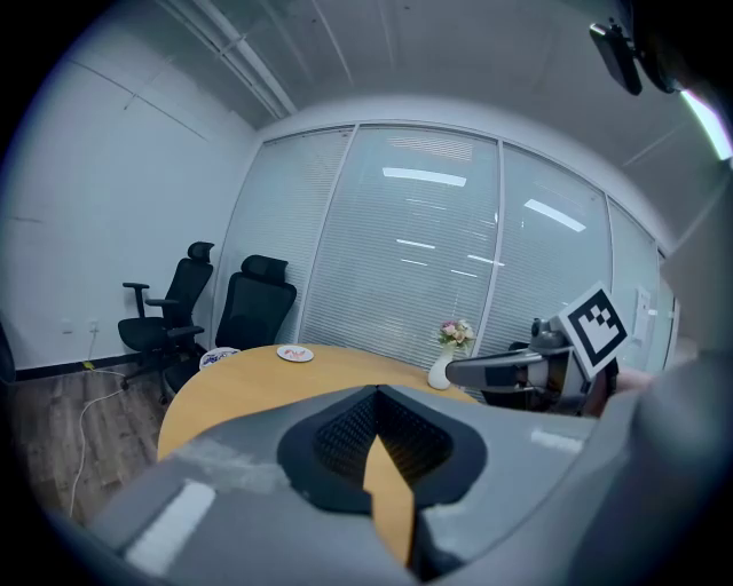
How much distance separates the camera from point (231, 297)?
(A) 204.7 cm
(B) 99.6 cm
B

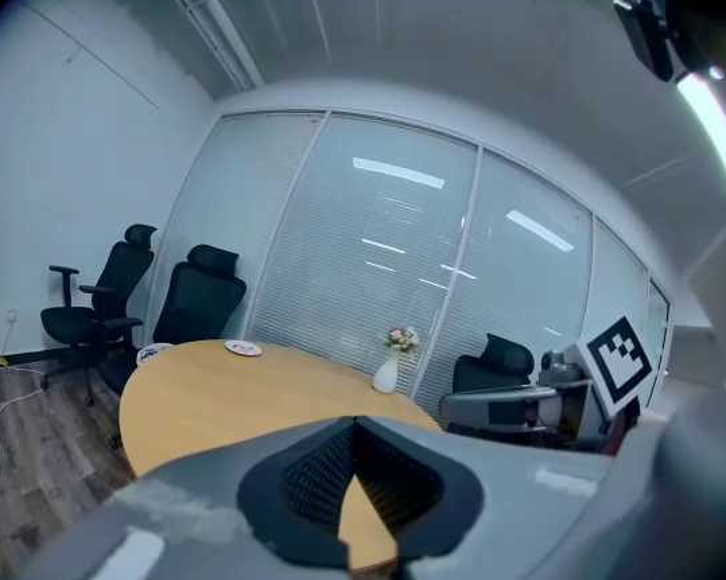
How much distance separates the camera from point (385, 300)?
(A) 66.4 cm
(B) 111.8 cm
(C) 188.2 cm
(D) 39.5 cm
B

